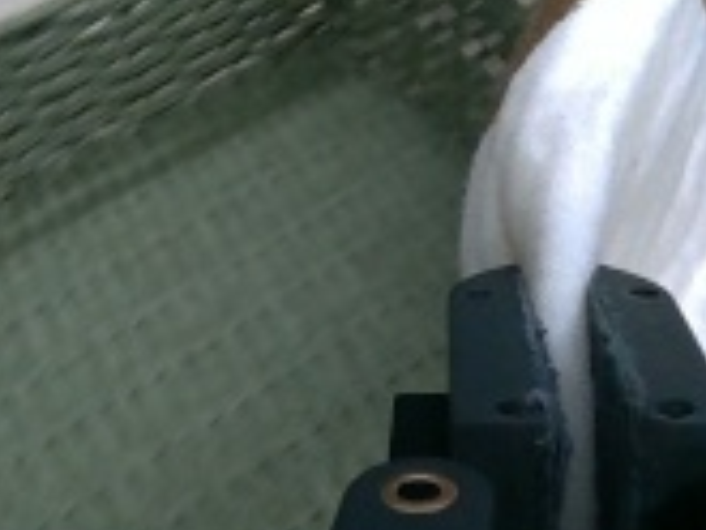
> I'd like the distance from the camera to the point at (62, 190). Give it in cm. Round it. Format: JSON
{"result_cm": 39}
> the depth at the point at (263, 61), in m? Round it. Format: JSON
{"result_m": 0.42}
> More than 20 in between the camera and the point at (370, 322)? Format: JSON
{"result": false}
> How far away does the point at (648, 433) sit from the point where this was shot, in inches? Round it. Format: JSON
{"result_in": 3}
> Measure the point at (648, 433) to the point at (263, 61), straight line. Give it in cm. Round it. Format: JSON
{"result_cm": 36}
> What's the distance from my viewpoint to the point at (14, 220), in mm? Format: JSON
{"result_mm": 385}
